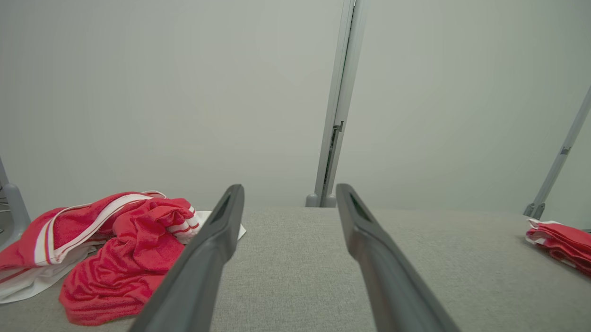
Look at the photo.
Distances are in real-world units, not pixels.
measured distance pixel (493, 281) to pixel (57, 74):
1011 mm.
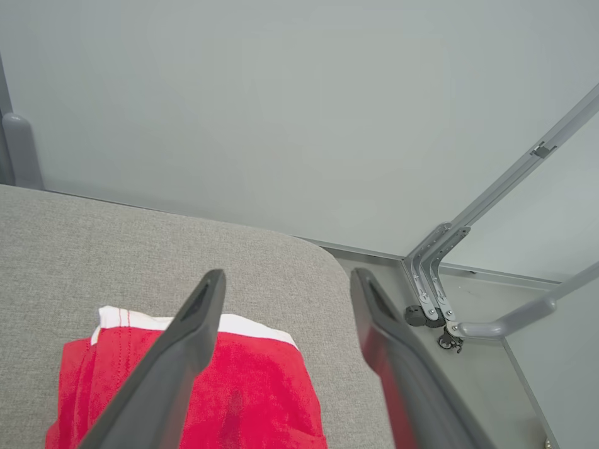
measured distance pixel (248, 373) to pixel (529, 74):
655 mm.
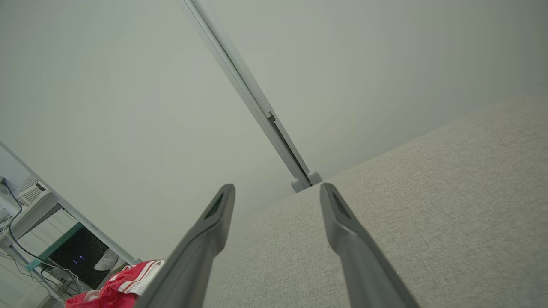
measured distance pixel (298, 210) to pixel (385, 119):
461 mm.
